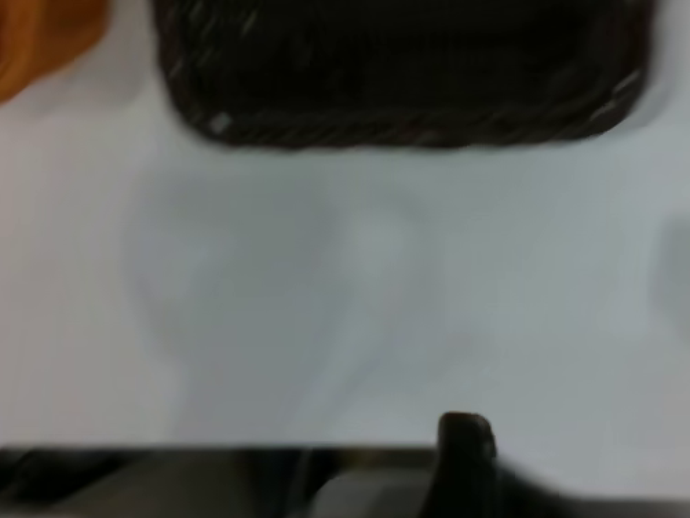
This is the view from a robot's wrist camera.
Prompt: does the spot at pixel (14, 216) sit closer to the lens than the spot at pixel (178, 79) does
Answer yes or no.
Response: no

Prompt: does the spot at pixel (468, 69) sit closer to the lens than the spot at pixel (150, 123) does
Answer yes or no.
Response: yes

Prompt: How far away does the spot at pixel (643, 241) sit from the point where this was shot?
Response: 15.2 inches

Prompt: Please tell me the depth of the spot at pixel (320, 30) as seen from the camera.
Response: 17.2 inches

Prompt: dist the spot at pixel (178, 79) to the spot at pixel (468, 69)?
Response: 5.4 inches

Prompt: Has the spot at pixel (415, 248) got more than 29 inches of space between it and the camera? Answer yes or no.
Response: no

